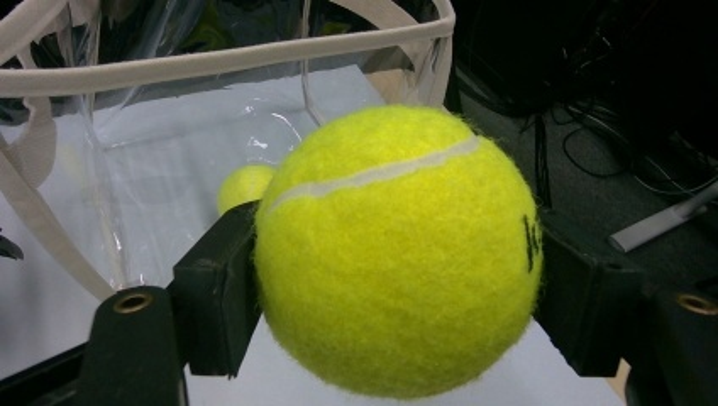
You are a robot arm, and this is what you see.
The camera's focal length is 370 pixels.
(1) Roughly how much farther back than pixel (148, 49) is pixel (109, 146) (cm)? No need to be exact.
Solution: 9 centimeters.
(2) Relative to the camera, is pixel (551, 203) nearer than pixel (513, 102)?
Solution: Yes.
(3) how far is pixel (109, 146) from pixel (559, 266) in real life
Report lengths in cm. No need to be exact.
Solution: 44 centimeters.
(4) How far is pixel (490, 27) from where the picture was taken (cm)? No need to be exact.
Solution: 131 centimeters.
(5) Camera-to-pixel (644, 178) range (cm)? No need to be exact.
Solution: 142 centimeters.
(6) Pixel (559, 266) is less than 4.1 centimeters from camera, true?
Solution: No.
